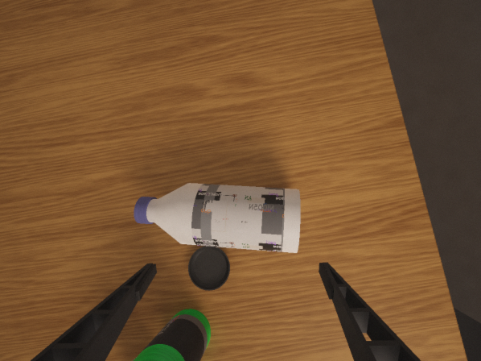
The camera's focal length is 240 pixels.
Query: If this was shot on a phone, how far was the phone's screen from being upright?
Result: 80 deg
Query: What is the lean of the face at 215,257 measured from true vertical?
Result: 90 deg
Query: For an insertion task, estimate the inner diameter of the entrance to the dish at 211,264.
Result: 2 inches
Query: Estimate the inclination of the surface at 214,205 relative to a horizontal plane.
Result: 19 deg
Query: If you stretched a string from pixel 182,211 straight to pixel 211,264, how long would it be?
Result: 4 inches
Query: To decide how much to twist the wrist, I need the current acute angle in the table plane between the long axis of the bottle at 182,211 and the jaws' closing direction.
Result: 4 deg
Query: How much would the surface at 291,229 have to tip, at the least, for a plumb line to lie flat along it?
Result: 78 deg
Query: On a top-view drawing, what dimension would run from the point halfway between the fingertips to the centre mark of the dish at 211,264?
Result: 3 inches
